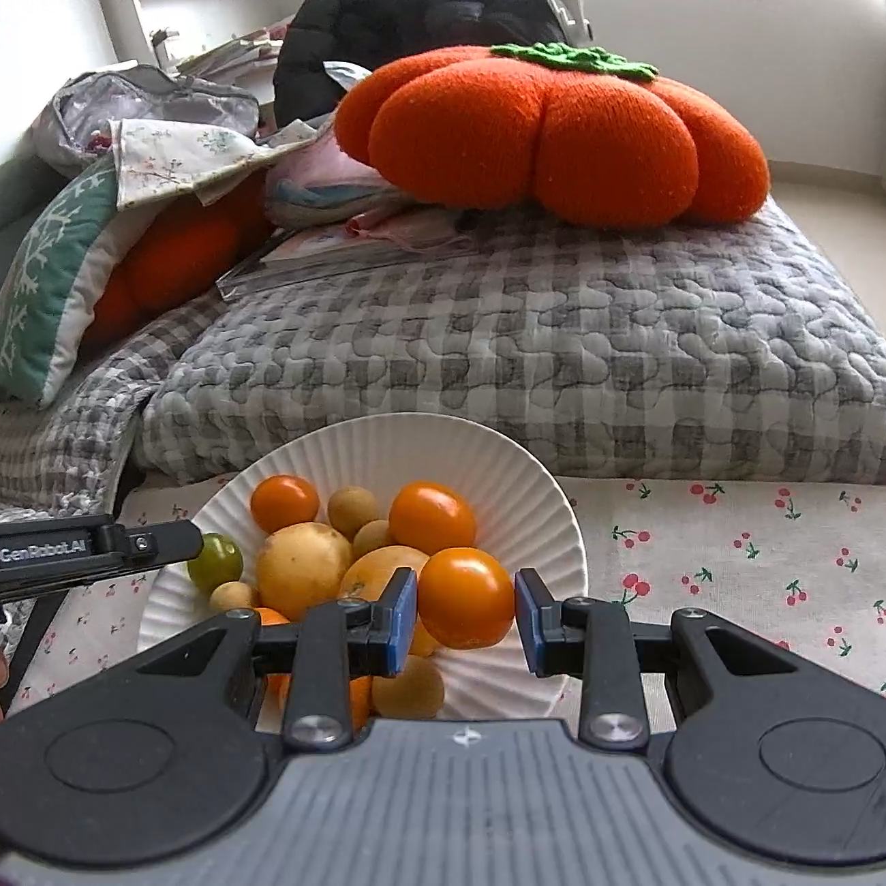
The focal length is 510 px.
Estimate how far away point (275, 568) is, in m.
0.211
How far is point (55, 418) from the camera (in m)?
0.371
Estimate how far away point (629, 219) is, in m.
0.289
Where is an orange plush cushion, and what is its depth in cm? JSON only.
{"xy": [588, 133], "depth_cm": 25.5}
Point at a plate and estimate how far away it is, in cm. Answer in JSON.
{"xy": [527, 524], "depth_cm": 20.5}
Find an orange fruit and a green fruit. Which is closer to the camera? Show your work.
Orange fruit: at (467, 595), depth ≈ 13.4 cm
Green fruit: at (217, 564), depth ≈ 21.6 cm
Compare the depths: 13.4 < 21.6
Closer to the camera: orange fruit
